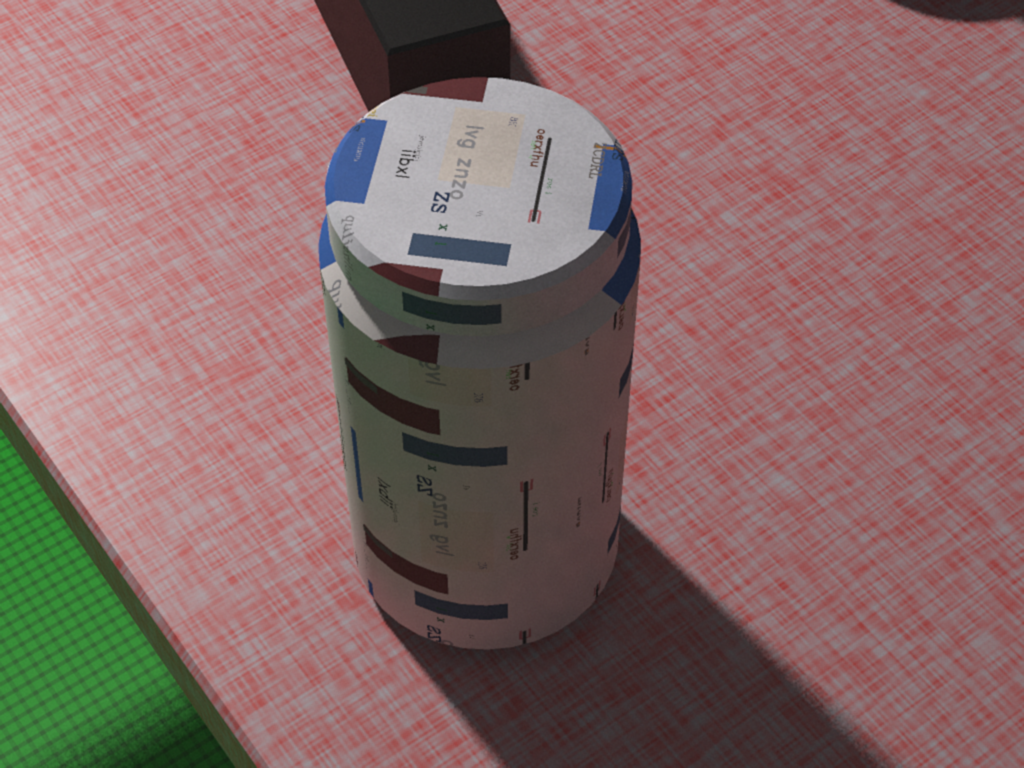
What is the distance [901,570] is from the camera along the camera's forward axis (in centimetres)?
49.1

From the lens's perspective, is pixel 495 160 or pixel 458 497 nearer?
pixel 495 160

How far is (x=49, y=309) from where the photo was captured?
1.790ft

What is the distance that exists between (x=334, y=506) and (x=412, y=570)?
0.060m

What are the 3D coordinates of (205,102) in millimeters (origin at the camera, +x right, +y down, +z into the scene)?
(-97, -89, 599)

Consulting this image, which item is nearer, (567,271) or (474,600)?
(567,271)

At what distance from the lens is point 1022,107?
1.960 ft

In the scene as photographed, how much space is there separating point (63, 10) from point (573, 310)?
0.313 metres

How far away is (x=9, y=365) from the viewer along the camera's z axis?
1.748 feet

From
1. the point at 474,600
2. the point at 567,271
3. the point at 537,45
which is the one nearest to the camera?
the point at 567,271

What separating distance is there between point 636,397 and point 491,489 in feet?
0.391

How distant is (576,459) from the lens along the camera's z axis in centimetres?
41.8

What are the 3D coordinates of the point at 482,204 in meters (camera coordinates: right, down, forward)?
(-0.006, -0.036, 0.382)

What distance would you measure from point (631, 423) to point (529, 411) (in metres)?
0.128

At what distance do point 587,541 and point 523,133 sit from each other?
0.352 ft

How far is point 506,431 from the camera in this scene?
1.308 feet

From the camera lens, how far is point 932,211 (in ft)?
1.869

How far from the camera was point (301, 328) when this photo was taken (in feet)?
1.776

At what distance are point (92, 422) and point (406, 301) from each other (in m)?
0.176

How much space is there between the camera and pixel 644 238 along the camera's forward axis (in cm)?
56.3

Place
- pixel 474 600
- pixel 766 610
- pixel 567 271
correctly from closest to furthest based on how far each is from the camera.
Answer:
1. pixel 567 271
2. pixel 474 600
3. pixel 766 610

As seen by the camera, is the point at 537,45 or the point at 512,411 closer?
the point at 512,411

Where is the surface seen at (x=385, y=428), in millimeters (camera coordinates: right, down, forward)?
(-27, 10, 408)
